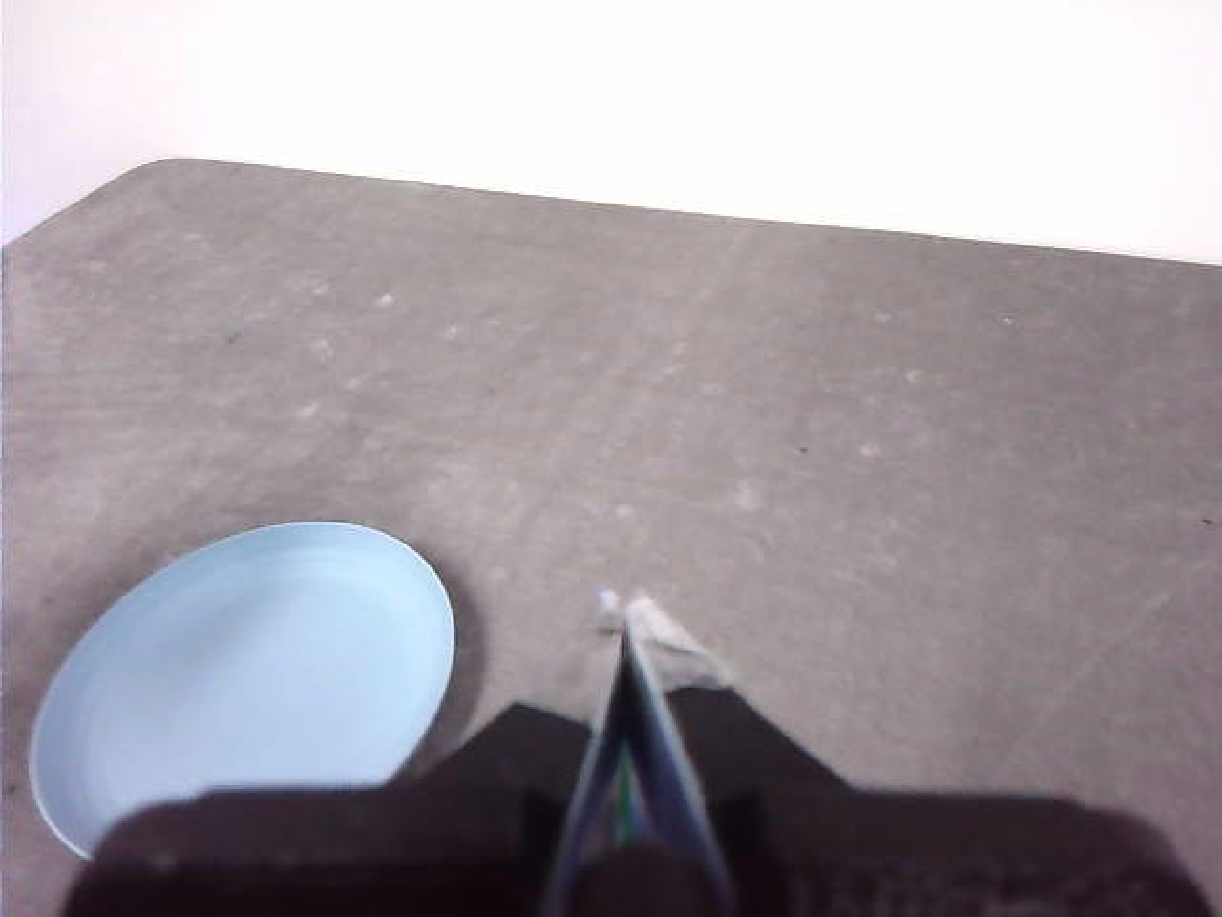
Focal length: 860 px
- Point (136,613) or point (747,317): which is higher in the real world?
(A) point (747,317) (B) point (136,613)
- B
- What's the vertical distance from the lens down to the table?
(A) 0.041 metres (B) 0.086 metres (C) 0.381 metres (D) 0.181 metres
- C
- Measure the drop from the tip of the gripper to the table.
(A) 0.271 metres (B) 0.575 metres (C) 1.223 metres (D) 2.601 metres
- A
